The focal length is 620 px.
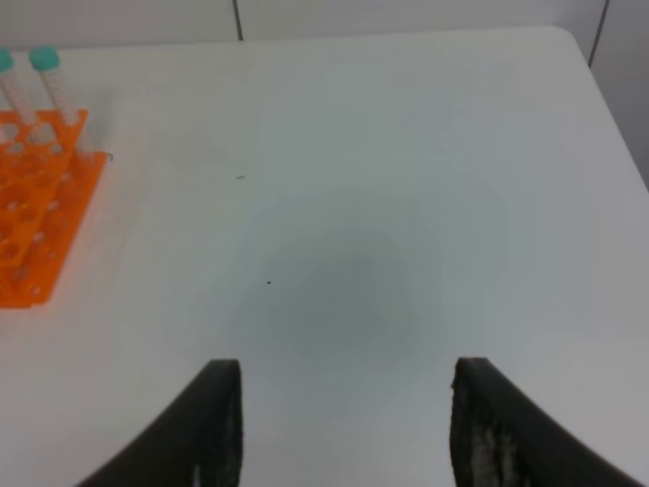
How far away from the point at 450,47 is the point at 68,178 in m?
0.412

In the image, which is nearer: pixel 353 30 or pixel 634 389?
pixel 634 389

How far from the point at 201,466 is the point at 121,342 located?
36.4 cm

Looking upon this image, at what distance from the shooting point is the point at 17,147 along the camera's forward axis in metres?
0.509

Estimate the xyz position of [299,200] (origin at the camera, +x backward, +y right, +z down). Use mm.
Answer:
(-519, -23, -37)

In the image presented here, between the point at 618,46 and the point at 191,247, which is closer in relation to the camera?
the point at 191,247

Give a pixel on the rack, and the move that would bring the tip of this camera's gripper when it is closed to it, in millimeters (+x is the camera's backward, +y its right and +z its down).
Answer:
(30, 223), offset (-322, -212, -45)

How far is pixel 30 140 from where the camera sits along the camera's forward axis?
510 millimetres

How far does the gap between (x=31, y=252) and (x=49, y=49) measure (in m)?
0.157

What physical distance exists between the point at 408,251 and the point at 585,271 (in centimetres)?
12.9

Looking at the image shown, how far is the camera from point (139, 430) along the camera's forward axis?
388mm

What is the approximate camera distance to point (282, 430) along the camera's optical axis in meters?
0.383

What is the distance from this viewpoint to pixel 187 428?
9.0cm

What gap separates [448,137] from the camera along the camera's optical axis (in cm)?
56.7

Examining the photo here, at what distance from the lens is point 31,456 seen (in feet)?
1.247

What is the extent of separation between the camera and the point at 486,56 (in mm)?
655

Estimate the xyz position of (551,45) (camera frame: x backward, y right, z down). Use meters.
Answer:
(-0.665, 0.240, -0.213)

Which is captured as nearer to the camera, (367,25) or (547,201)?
(547,201)
